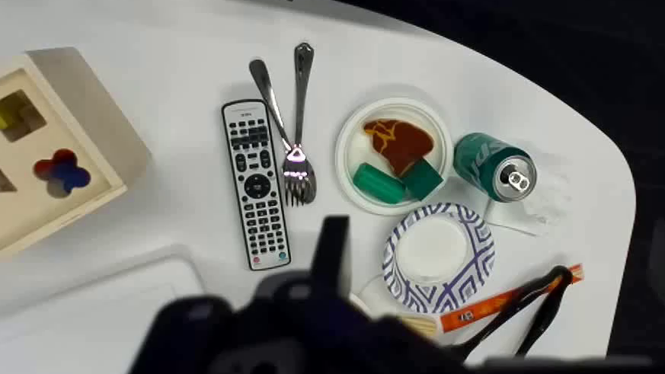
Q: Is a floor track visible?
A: No
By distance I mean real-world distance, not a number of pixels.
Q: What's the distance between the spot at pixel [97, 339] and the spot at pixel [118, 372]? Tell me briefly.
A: approx 4.1 cm
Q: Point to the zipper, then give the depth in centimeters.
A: I can't spot any zipper.
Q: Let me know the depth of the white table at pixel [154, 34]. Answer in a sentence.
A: It's about 62.7 cm away.
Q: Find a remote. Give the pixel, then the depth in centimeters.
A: [257, 186], 66.1 cm
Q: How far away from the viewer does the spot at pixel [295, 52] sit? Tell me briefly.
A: Roughly 65.2 cm from the viewpoint.
